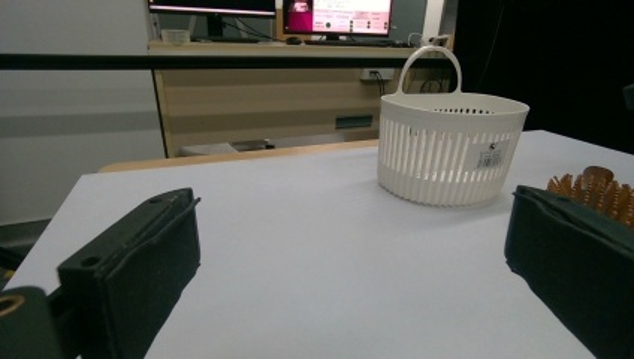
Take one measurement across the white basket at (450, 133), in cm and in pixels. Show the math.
Real span ≈ 14.4 cm
Edges: (381, 109), (513, 153)
Apparent span = √((513 - 381)² + (153 - 109)²) = 139 px
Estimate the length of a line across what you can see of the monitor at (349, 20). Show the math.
Real span ≈ 60.3 cm
Edges: (283, 20), (389, 20)
Apparent span = 389 - 283 = 106 px
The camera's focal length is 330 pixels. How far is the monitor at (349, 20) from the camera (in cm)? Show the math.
Depth = focal length · real span / apparent span = 330 · 60.3 / 106 = 187.7 cm
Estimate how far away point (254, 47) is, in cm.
136.9
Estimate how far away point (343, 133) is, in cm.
169.8
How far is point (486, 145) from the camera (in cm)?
31.5
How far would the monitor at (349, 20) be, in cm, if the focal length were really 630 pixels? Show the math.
Depth = focal length · real span / apparent span = 630 · 60.3 / 106 = 358.4 cm
